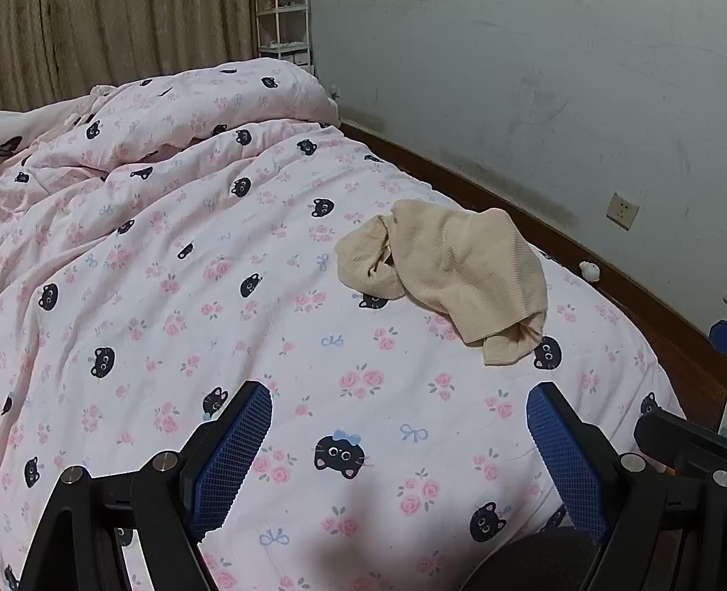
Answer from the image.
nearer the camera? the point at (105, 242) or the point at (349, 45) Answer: the point at (105, 242)
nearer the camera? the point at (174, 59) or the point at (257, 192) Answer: the point at (257, 192)
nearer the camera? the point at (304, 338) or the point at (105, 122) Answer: the point at (304, 338)
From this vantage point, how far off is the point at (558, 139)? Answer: 36.5 inches
